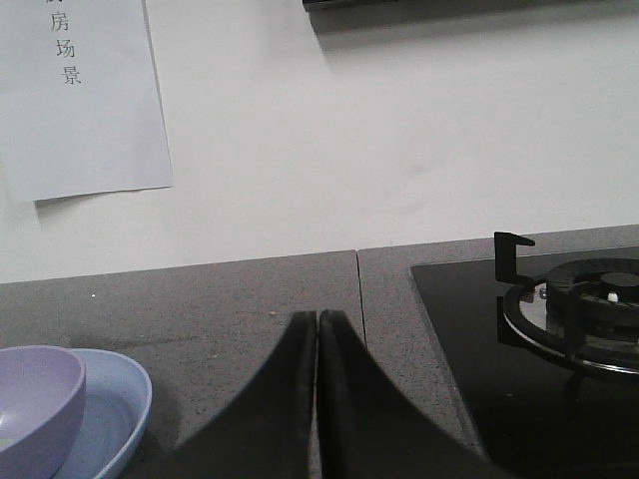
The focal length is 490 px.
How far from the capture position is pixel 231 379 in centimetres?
37.7

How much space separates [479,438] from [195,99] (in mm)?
510

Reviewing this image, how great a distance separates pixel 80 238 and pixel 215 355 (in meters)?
0.358

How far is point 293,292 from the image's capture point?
543mm

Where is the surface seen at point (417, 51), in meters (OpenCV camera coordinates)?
(0.123, -0.212, 0.612)

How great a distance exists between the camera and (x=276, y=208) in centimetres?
65.8

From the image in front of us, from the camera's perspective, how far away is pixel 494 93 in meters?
0.622

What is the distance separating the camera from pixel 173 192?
25.84 inches

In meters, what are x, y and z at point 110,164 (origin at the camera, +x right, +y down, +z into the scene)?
(-0.269, -0.077, 0.648)

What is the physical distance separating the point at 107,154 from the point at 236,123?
0.564ft

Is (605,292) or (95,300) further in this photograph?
(95,300)

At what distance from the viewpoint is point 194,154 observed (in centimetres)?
64.5

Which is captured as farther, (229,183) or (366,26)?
(229,183)

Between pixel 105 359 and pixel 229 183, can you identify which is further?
pixel 229 183

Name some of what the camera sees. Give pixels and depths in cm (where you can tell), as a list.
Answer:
- gas burner [588, 300]: 36.0 cm
- black glass hob [470, 400]

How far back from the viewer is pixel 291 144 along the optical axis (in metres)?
0.640

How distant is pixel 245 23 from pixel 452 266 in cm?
38.2

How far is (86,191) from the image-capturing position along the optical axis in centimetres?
65.5
